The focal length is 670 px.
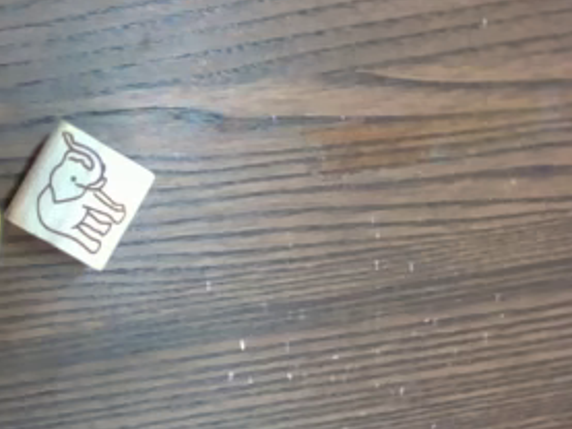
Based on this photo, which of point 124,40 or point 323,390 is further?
point 323,390

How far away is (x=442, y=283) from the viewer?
24.5 centimetres

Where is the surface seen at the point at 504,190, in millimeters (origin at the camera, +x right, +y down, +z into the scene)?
(75, -8, 254)

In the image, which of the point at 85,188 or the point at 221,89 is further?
the point at 221,89

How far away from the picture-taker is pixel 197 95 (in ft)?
0.70

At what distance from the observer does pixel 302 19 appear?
226 mm

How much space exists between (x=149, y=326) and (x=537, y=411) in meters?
0.15

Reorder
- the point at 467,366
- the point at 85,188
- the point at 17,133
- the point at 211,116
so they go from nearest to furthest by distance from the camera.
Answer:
the point at 85,188 → the point at 17,133 → the point at 211,116 → the point at 467,366

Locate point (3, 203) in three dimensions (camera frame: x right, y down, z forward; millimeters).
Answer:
(-85, -4, 191)

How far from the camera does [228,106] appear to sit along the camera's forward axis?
217 mm

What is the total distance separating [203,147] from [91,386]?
0.08 m

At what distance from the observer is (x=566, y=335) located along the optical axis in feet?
0.87

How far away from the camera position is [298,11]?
0.740ft

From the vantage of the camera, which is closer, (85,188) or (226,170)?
(85,188)

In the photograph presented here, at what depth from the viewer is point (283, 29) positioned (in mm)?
223

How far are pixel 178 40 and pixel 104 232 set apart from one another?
0.236 ft

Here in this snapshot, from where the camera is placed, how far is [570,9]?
10.34 inches

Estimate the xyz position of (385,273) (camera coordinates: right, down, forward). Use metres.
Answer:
(0.032, 0.020, 0.237)

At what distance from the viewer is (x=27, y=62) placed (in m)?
0.19

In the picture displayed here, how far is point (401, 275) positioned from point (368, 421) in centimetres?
5.1

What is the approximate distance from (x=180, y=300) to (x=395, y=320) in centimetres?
7.6

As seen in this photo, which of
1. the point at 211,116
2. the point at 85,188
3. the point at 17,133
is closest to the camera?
the point at 85,188

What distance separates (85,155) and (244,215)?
0.06 metres
